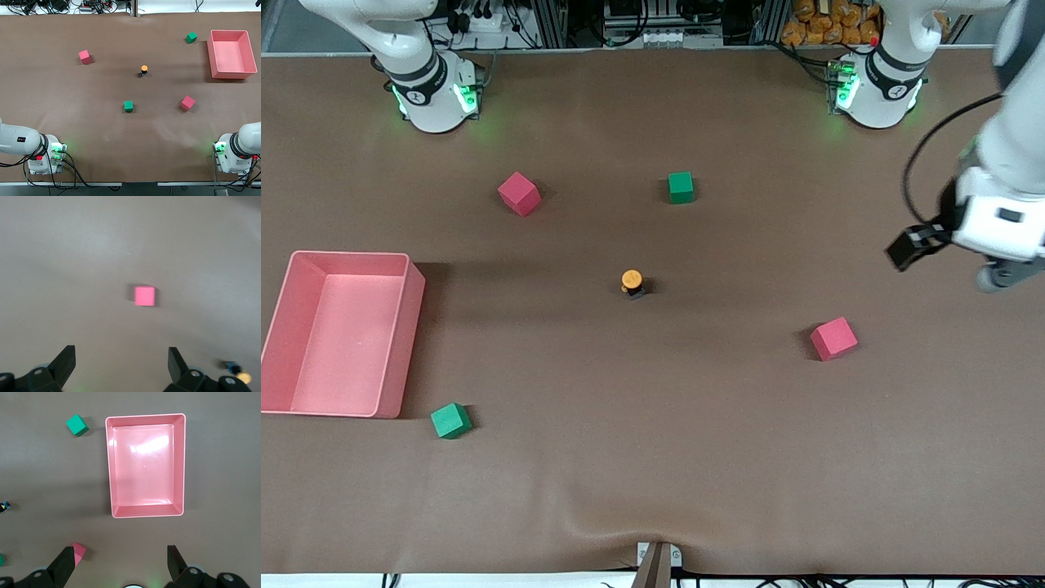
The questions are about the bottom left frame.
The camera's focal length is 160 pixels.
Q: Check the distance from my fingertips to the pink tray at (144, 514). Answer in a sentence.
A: The distance from the fingertips to the pink tray at (144, 514) is 38.2 centimeters.
